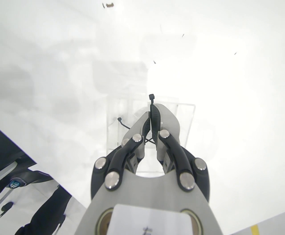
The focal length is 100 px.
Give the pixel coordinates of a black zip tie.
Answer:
(151, 97)

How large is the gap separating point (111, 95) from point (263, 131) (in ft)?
0.858

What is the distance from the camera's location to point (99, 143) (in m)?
0.157

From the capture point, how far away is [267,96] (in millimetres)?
156

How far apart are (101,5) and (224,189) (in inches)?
14.30

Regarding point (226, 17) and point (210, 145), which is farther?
point (210, 145)

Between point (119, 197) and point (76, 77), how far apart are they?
5.52 inches

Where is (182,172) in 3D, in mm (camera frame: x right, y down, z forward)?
(19, 38, 60)

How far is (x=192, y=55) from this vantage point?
0.428ft

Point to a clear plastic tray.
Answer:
(187, 124)

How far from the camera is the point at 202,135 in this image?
0.167m

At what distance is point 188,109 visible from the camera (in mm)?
151

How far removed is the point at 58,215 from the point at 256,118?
1.052 m

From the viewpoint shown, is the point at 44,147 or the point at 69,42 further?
the point at 44,147

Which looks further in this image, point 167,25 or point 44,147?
point 44,147

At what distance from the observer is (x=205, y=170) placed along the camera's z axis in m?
0.065

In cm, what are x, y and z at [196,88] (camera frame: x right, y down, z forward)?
(6.6, -3.1, 14.3)

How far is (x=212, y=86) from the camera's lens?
0.474ft

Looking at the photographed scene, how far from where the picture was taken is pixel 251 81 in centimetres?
14.7
